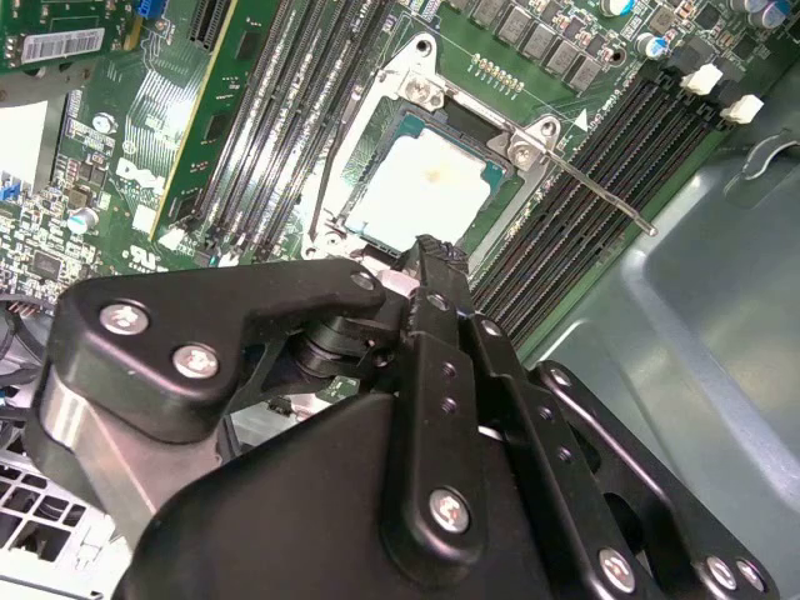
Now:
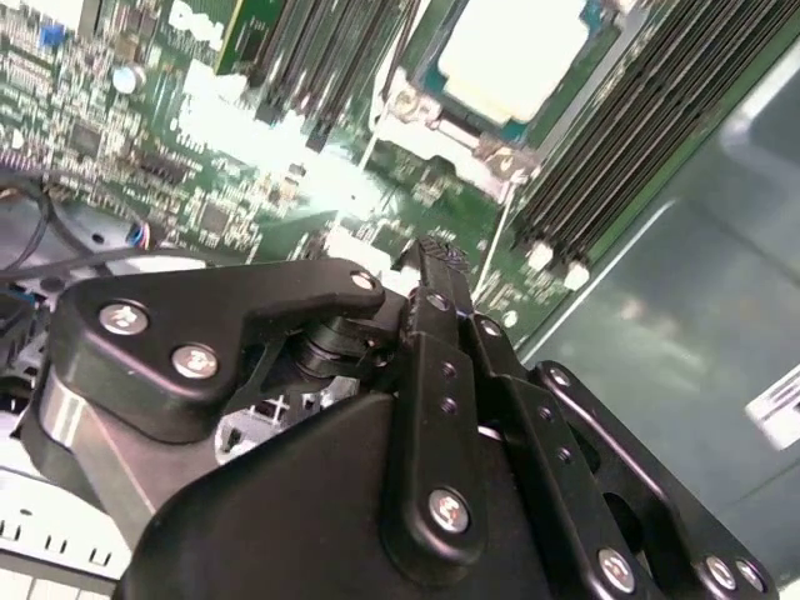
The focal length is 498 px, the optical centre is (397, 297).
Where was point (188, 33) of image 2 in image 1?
[134, 181]
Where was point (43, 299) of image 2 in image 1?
[14, 392]
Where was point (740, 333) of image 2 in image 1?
hidden
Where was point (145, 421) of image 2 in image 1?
on the gripper
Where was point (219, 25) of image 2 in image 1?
[160, 178]
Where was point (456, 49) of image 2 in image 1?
[373, 201]
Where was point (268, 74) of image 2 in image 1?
[207, 216]
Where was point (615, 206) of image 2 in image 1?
[532, 321]
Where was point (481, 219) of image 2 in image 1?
hidden
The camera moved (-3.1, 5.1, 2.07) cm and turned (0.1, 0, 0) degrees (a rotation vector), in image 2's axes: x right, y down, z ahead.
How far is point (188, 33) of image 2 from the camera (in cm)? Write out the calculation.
In image 1: (134, 181)
Lens distortion: small
Without the rotation = (134, 181) rotated by (-0.1, 0, 0) degrees = (134, 182)
Parallax in y = 182 - 33 = 149 px
Pixels from centre = 182 - 297 = -115 px
Depth = (focal length · move down - pixels from centre · move ahead) / parallax = (498 · 5.1 - (-115) · 2.07) / 149 = (2539.8 - (-238.05)) / 149 = 2777.85 / 149 = 18.6 cm
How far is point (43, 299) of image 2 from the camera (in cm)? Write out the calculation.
In image 1: (14, 392)
Lens distortion: small
Without the rotation = (14, 392) rotated by (-0.1, 0, 0) degrees = (14, 393)
Parallax in y = 393 - 299 = 94 px
Pixels from centre = 393 - 297 = 96 px
Depth = (focal length · move down - pixels from centre · move ahead) / parallax = (498 · 5.1 - 96 · 2.07) / 94 = (2539.8 - 198.72) / 94 = 2341.08 / 94 = 24.9 cm
